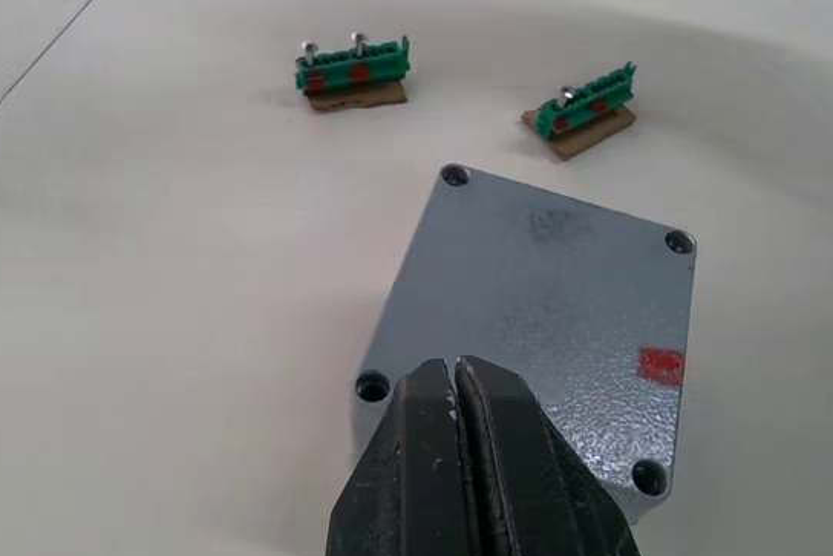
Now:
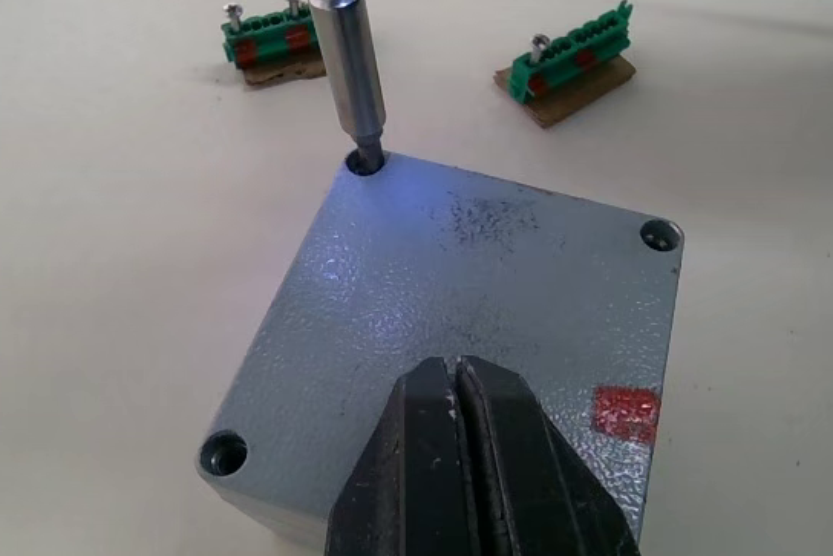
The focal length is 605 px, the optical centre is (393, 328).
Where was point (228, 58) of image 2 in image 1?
[298, 87]
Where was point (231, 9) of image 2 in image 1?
[309, 47]
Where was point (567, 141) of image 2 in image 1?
[583, 172]
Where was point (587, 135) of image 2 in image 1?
[599, 168]
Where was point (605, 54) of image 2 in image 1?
[613, 103]
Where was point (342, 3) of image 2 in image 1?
moved
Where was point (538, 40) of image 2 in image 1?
[564, 89]
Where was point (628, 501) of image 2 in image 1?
[668, 422]
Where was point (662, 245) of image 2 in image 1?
[679, 250]
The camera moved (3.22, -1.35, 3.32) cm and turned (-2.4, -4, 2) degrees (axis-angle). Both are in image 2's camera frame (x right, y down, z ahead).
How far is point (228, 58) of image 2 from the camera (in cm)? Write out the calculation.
Same point in image 1: (298, 87)
Lens distortion: small
Corrected for the turn = (298, 87) rotated by (2.4, 4, -2) degrees = (331, 62)
Shift in x = 331 - 228 = 103 px
Pixels from centre = 331 - 393 = -62 px
Depth = (focal length · move right - pixels from centre · move ahead) / shift = (605 · 3.22 - (-62) · 3.32) / 103 = (1948.1 - (-205.84)) / 103 = 2153.94 / 103 = 20.9 cm
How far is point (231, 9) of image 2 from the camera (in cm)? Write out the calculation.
Same point in image 1: (309, 47)
Lens distortion: small
Corrected for the turn = (309, 47) rotated by (2.4, 4, -2) degrees = (340, 20)
Shift in x = 340 - 231 = 109 px
Pixels from centre = 340 - 393 = -53 px
Depth = (focal length · move right - pixels from centre · move ahead) / shift = (605 · 3.22 - (-53) · 3.32) / 109 = (1948.1 - (-175.96)) / 109 = 2124.06 / 109 = 19.5 cm
